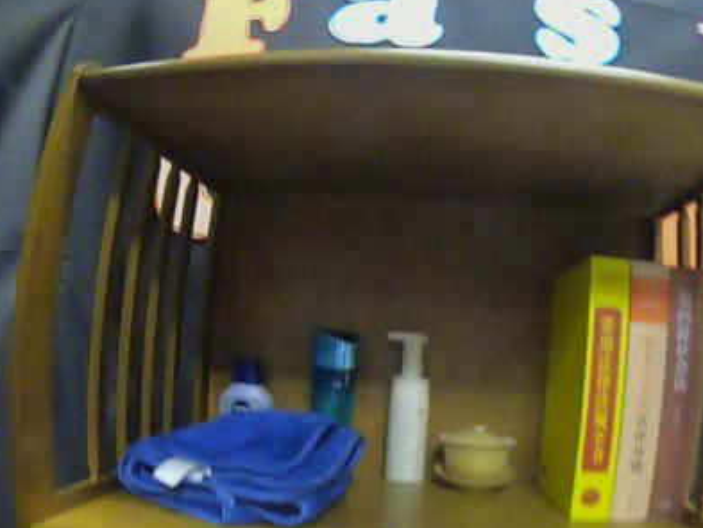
Prompt: Which one is deeper in the image, the teal cylindrical container at <333, 376> or the folded blue towel at <245, 464>?
Response: The teal cylindrical container.

Prompt: What's the camera's distance to the small lidded yellowish pot at <476, 457> (mm)?
Response: 606 millimeters.

Prompt: Does the camera see the surface at <433, 17> from a shorter distance than the surface at <394, 161>? (yes/no)
Response: No.

Prompt: Depth reading at the surface at <183, 176> (mm)?
Response: 723 millimeters.

Prompt: What is the distance between the camera and the white pump bottle at <408, 408> (mm)?
Response: 664 millimeters.

